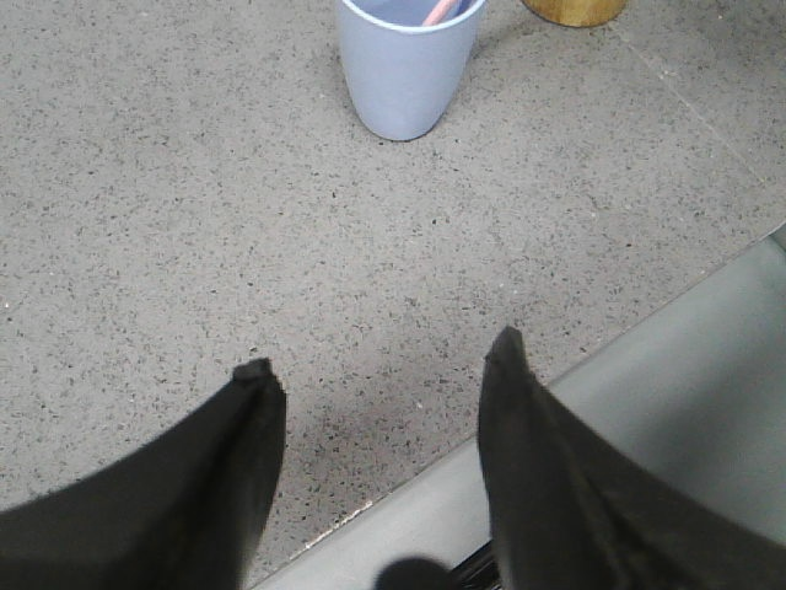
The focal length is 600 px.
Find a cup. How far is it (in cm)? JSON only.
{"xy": [402, 64], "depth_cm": 29.6}
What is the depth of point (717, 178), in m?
0.379
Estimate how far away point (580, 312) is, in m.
0.339
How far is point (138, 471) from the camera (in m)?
0.077
